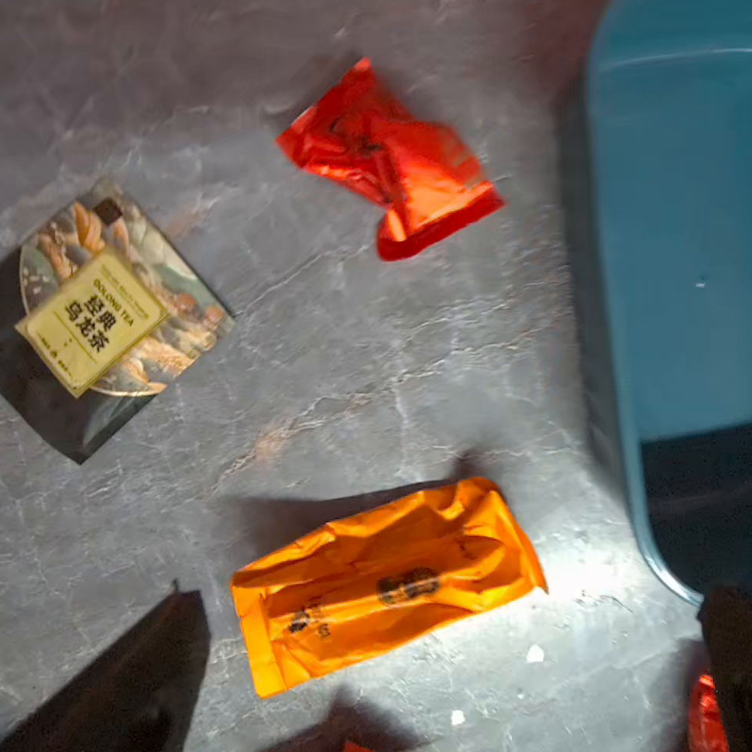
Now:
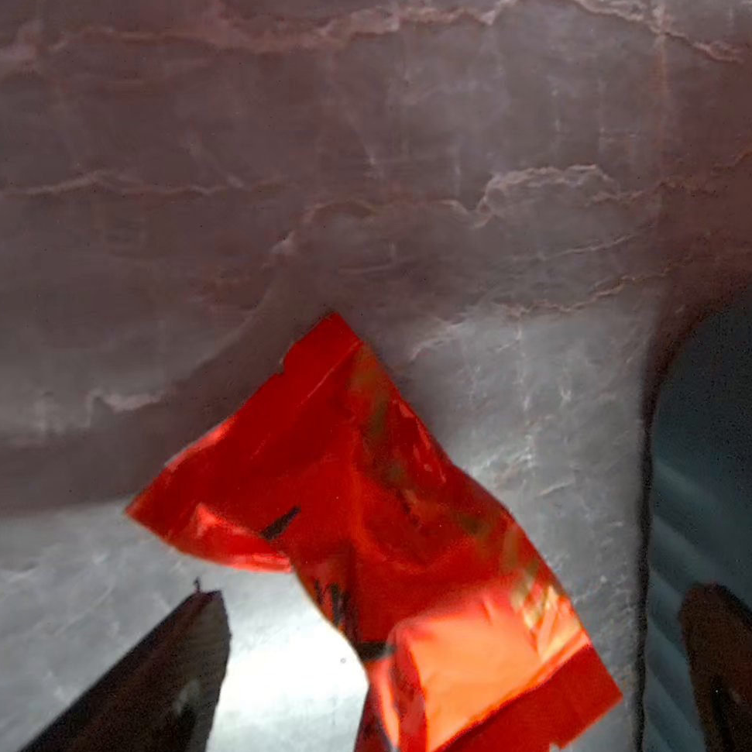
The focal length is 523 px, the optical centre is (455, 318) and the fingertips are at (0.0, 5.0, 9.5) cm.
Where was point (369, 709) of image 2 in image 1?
[386, 219]
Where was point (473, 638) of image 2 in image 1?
[434, 182]
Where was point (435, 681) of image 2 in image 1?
[416, 196]
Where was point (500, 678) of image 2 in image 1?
[448, 201]
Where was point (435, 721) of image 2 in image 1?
[416, 212]
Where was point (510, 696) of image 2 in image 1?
[453, 210]
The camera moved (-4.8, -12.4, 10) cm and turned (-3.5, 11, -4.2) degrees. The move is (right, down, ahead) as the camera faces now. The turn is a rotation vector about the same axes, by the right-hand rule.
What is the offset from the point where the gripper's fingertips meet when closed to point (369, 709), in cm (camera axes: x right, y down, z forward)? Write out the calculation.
Same point in image 1: (386, 219)
Lens distortion: small, but non-square pixels can throw off triangulation
Estimated depth ≈ 8.6 cm
Right of the camera ≈ -1.4 cm
Down from the camera ≈ 6.0 cm
Offset = (right, down, depth) - fingertips = (-1.4, 6.0, 8.6) - (0.0, 5.0, 9.5) = (-1.4, 1.0, -0.9) cm
Between the fingers? yes
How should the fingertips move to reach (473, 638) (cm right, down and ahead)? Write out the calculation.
Same point in image 1: (434, 182)
Lens distortion: small, but non-square pixels can throw off triangulation
Estimated depth ≈ 9.2 cm
Right of the camera ≈ 0.3 cm
Down from the camera ≈ 5.3 cm
Offset = (right, down, depth) - fingertips = (0.3, 5.3, 9.2) - (0.0, 5.0, 9.5) = (0.3, 0.3, -0.3) cm
Between the fingers? yes
